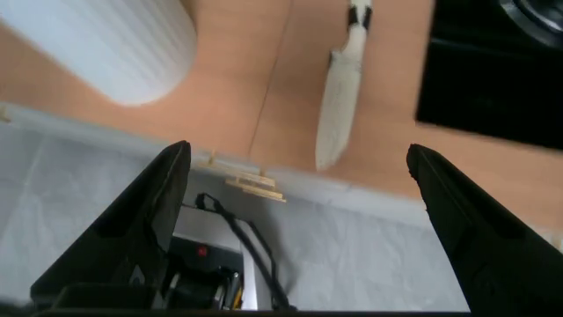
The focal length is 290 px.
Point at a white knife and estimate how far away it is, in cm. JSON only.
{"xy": [345, 67], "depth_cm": 36.6}
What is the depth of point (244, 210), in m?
1.082
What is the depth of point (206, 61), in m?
0.382
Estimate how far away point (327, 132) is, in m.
0.349
